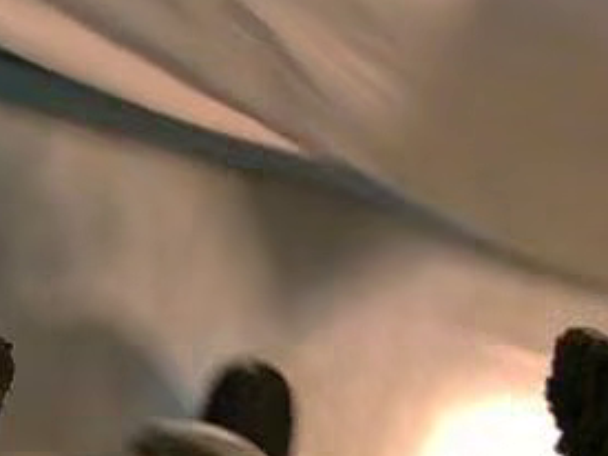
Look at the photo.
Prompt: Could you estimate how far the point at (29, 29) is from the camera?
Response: Depth: 323 mm.

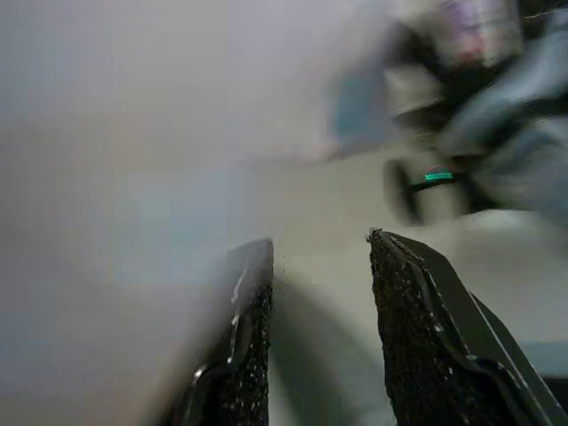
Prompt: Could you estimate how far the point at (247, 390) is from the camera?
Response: Depth: 69 mm.

